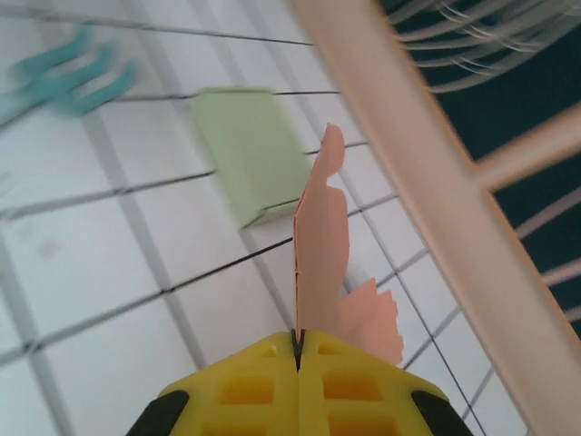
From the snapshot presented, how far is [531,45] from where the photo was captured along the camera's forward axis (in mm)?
442

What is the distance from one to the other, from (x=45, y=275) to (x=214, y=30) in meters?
0.385

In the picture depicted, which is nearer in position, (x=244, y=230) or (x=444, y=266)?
(x=244, y=230)

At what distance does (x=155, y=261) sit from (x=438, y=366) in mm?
383

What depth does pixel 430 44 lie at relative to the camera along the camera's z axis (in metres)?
0.522

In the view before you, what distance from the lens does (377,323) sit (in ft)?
1.409

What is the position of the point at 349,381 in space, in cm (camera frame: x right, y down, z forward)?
(1.1, 3.1, 7.0)

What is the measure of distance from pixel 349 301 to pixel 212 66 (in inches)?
13.30

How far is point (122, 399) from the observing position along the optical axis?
260 millimetres

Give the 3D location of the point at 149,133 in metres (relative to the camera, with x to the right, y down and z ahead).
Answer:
(-0.144, -0.091, 0.365)

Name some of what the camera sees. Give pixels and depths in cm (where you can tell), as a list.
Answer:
- green box [243, 149]: 37.4 cm
- pink paper box blank [320, 238]

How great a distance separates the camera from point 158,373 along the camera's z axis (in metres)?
0.281

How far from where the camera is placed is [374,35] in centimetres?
57.8

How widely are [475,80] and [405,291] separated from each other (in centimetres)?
30.8

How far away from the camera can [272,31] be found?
57.0 cm

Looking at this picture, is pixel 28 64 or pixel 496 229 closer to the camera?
pixel 28 64

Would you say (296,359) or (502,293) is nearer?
(296,359)

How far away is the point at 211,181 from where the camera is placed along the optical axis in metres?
0.385
